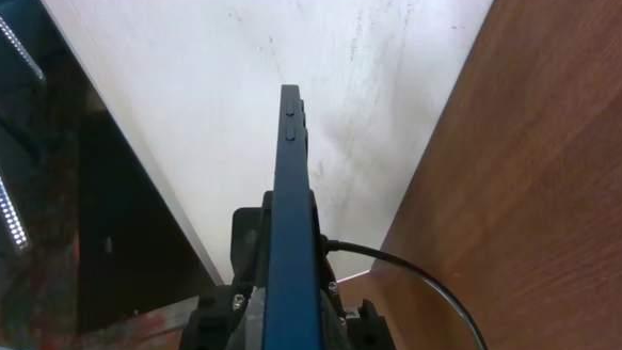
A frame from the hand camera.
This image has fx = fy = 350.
The spot at (535, 155) or the spot at (380, 213): which one is farther away from the camera?
(A) the spot at (535, 155)
(B) the spot at (380, 213)
B

What depth does the camera see the spot at (539, 147) at?
(A) 34.3 cm
(B) 58.2 cm
A

If you measured from the camera, would the spot at (191, 126) or the spot at (418, 89) be closer?
(A) the spot at (418, 89)
(B) the spot at (191, 126)
B

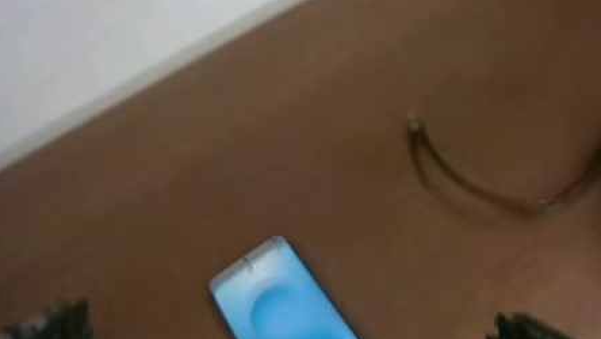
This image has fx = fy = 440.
The spot at (372, 323) or the spot at (593, 143): which one is farther away from the camera?
(A) the spot at (372, 323)
(B) the spot at (593, 143)
B

What depth does the camera see the spot at (165, 259) at?
(A) 72.4 cm
(B) 38.0 cm
B

If you measured from the camera, would the spot at (464, 254) or the spot at (500, 84) be closer?
(A) the spot at (464, 254)
(B) the spot at (500, 84)
A

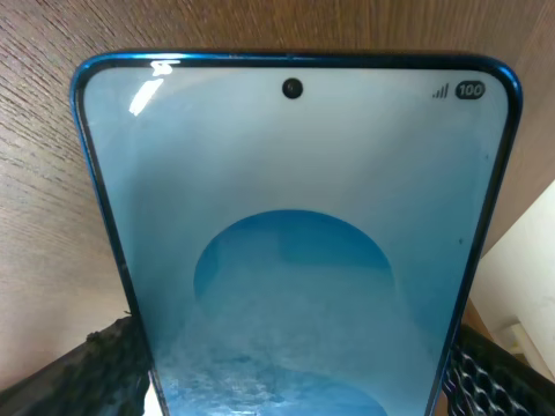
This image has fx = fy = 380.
The spot at (200, 288) or the spot at (489, 109): which one is farther away from the camera?
(A) the spot at (489, 109)
(B) the spot at (200, 288)
B

What depth does the camera see the spot at (316, 199) at?
(A) 7.1 cm
(B) 4.2 cm
(C) 12.3 cm
A

